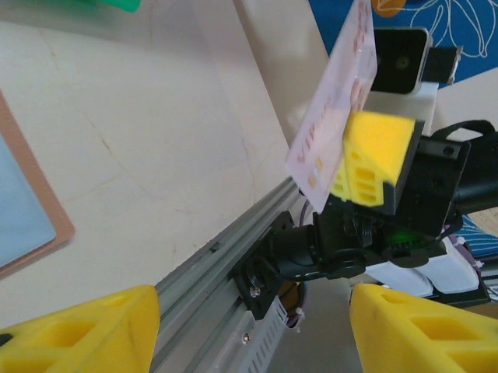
- Compute the depth of the card holder @ column 19, row 210 in camera coordinates. (in mm) Roughly is fine.
- From the lens, the card holder @ column 19, row 210 is about 170 millimetres away.
- Gripper-to-held credit card @ column 338, row 109 alignment offset, please. (in mm) Roughly is fine.
- The gripper is lined up with the held credit card @ column 338, row 109 once it moves 36 millimetres to the right and 45 millimetres up.
- Tell me whether the jaws would still fall short of the held credit card @ column 338, row 109 once pushed 30 millimetres along their axis. Write 1 for yes and 0 for no.
- 1
- so is the card holder @ column 19, row 210 left of the tool tip or what
Write 1 for yes and 0 for no.
- 1
